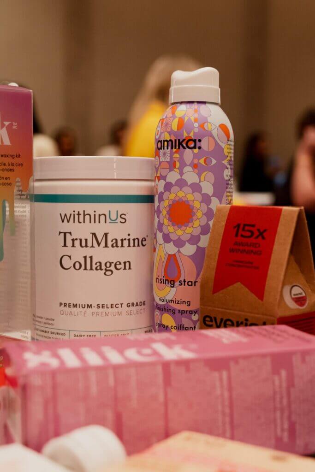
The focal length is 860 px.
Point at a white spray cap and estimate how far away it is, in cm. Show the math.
Location: (195, 85)
Edges: (169, 89), (218, 84)
Size in pixels = sqrt((218 - 169)^2 + (89 - 84)^2) = 49 px
Real size ≈ 3.4 cm
Depth = focal length * real size / size in pixels = 860 * 3.4 / 49 = 59.7 cm
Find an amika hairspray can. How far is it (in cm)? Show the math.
Location: (188, 193)
Edges: (173, 331), (201, 69)
Size in pixels = sqrt((201 - 173)^2 + (331 - 69)^2) = 263 px
Real size ≈ 18.3 cm
Depth = focal length * real size / size in pixels = 860 * 18.3 / 263 = 59.8 cm
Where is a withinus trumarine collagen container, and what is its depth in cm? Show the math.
Location: (92, 247)
Edges: (89, 336), (95, 157)
Size in pixels = sqrt((95 - 89)^2 + (336 - 157)^2) = 179 px
Real size ≈ 12.3 cm
Depth = focal length * real size / size in pixels = 860 * 12.3 / 179 = 59.1 cm
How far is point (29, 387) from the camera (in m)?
0.467
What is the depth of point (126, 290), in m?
0.596
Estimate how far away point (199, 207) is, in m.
0.594
